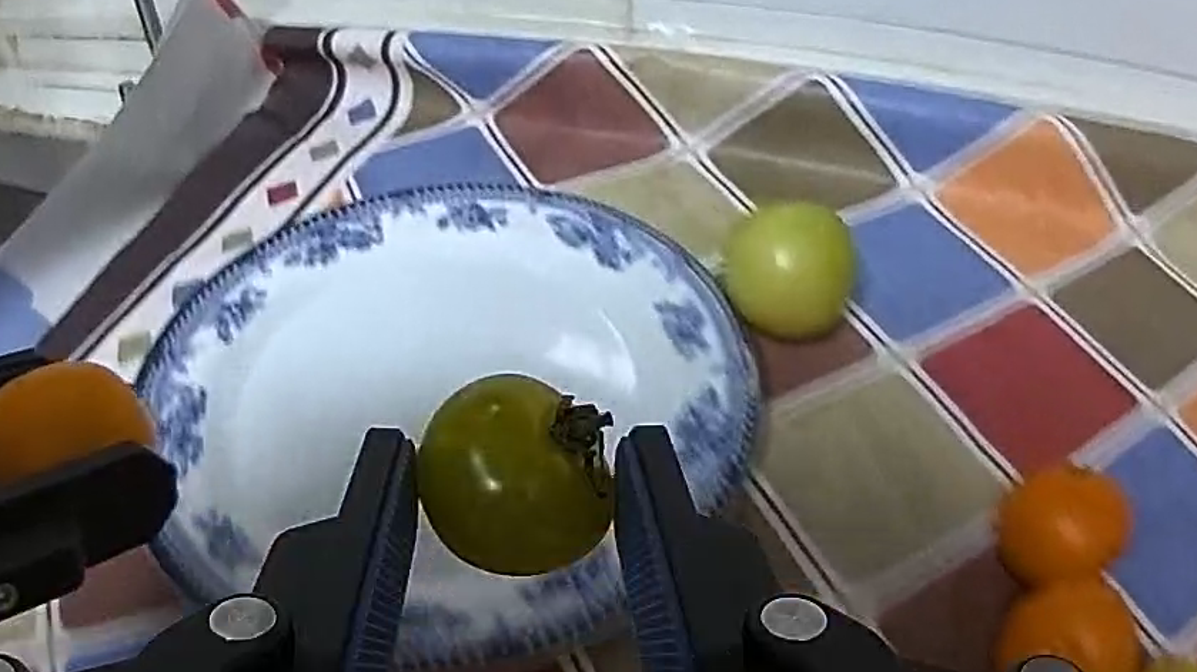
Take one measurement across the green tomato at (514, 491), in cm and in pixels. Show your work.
True span ≈ 2.9 cm
Endpoints: (514, 374), (514, 575)
Span in the image = 575 − 374 = 201 px
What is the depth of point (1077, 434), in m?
0.257
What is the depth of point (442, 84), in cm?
44.6
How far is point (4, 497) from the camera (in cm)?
10.8
